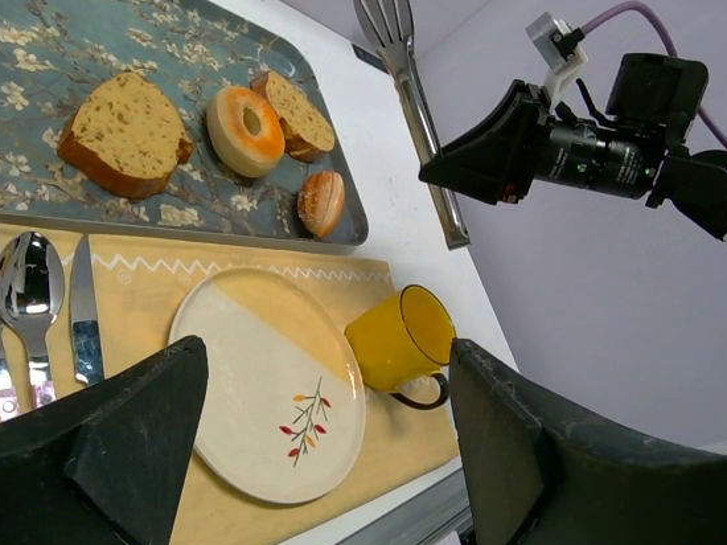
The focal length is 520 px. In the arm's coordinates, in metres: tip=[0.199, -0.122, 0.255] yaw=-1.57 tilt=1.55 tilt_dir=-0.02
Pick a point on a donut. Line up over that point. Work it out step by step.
Donut: at (243, 127)
Where the gripper would land: (25, 506)
Offset right in the picture: about 0.054 m
Offset up in the picture: about 0.352 m
Picture right, in the arm's axes = (cos(yaw), sin(yaw)) = (cos(-1.57), sin(-1.57)) = (0.001, -1.000)
Picture up, in the arm's axes = (-sin(yaw), cos(yaw)) = (1.000, 0.001)
Move = offset right * picture right + offset up * picture up = 0.054 * (0.001, -1.000) + 0.352 * (1.000, 0.001) = (0.352, -0.054) m
Goal = tip + move = (0.199, -0.122) + (0.352, -0.054) = (0.551, -0.176) m
Length of the move = sqrt(0.352^2 + (-0.054)^2) = 0.356 m
Lined up to begin with (within 0.02 m)? 0.356 >= 0.02, so no
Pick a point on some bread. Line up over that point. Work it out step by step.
Bread: at (126, 139)
Where the gripper would land: (25, 506)
Offset right in the picture: about -0.033 m, ignoring height (the point only appears right of the landing spot because of the viewpoint)
Offset up in the picture: about 0.267 m
Picture right, in the arm's axes = (cos(yaw), sin(yaw)) = (cos(-1.57), sin(-1.57)) = (0.001, -1.000)
Picture up, in the arm's axes = (-sin(yaw), cos(yaw)) = (1.000, 0.001)
Move = offset right * picture right + offset up * picture up = -0.033 * (0.001, -1.000) + 0.267 * (1.000, 0.001) = (0.267, 0.033) m
Goal = tip + move = (0.199, -0.122) + (0.267, 0.033) = (0.466, -0.089) m
Length of the move = sqrt(0.267^2 + 0.033^2) = 0.269 m
Lined up to begin with (within 0.02 m)? 0.269 >= 0.02, so no
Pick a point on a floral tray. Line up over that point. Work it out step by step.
Floral tray: at (27, 40)
Where the gripper would land: (25, 506)
Offset right in the picture: about -0.125 m
Offset up in the picture: about 0.328 m
Picture right, in the arm's axes = (cos(yaw), sin(yaw)) = (cos(-1.57), sin(-1.57)) = (0.001, -1.000)
Picture up, in the arm's axes = (-sin(yaw), cos(yaw)) = (1.000, 0.001)
Move = offset right * picture right + offset up * picture up = -0.125 * (0.001, -1.000) + 0.328 * (1.000, 0.001) = (0.328, 0.125) m
Goal = tip + move = (0.199, -0.122) + (0.328, 0.125) = (0.527, 0.003) m
Length of the move = sqrt(0.328^2 + 0.125^2) = 0.351 m
Lined up to begin with (within 0.02 m)? 0.351 >= 0.02, so no
